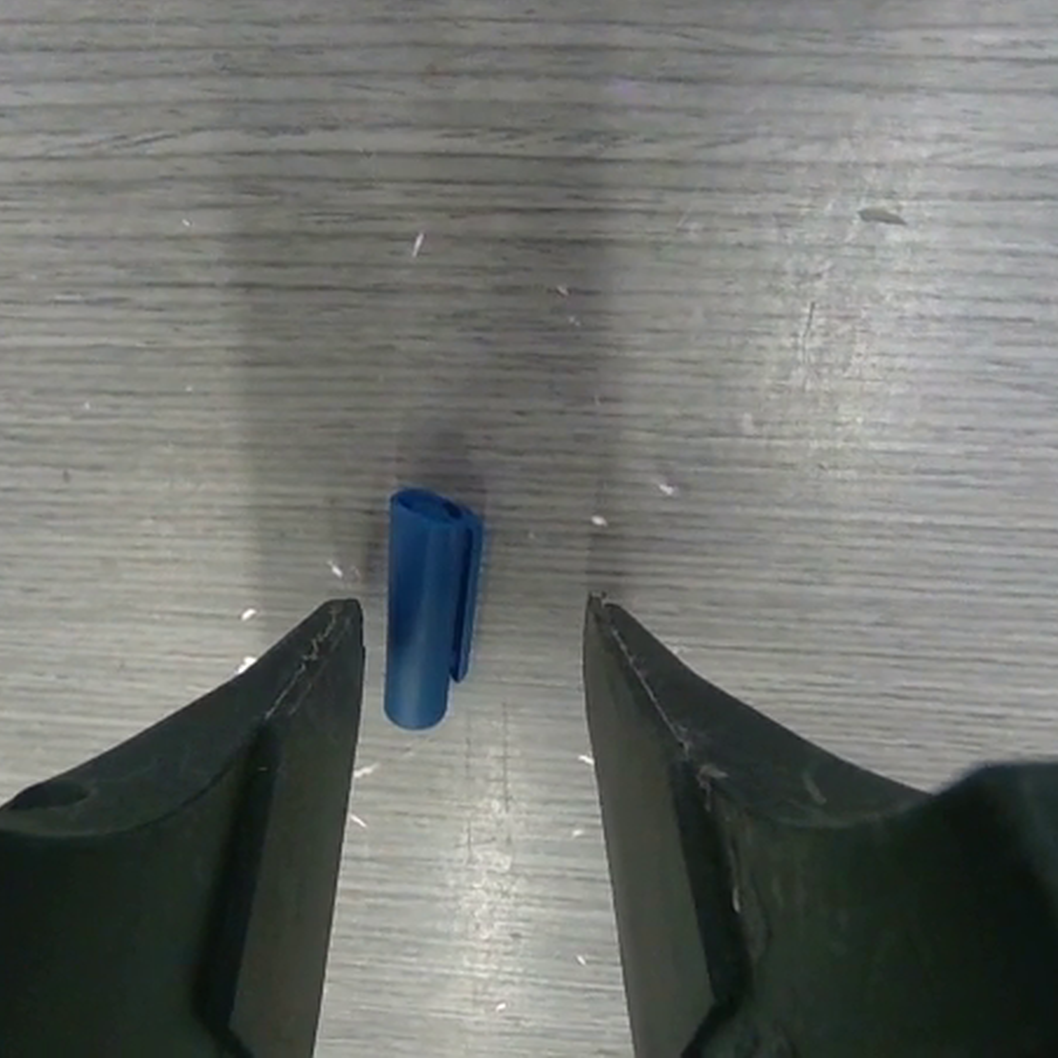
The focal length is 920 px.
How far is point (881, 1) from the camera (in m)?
0.114
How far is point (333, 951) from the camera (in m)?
0.196
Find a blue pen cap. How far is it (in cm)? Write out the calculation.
Location: (436, 532)
Edges: (389, 609), (473, 611)
Apparent size = √((473 - 389)² + (611 - 609)²) = 84 px
Real size ≈ 1.4 cm
Distance = focal length × real size / apparent size = 920 × 1.4 / 84 = 15.3 cm
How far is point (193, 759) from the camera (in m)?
0.083
